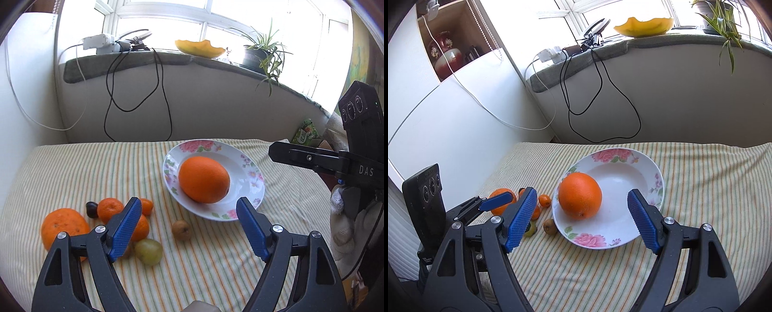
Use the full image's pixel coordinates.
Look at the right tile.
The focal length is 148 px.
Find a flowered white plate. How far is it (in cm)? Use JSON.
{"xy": [649, 168], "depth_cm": 20.9}
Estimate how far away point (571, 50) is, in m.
0.454
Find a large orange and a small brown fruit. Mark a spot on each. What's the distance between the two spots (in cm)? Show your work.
Large orange: at (580, 196), depth ≈ 18.7 cm
Small brown fruit: at (549, 226), depth ≈ 21.6 cm
Difference across the image ≈ 8.2 cm
Depth difference = 21.6 - 18.7 = 2.9 cm
Straight-line distance = √(difference across the image² + depth difference²) = √(8.2² + 2.9²) = 8.7 cm
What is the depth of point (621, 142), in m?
0.565
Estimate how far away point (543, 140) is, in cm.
69.1
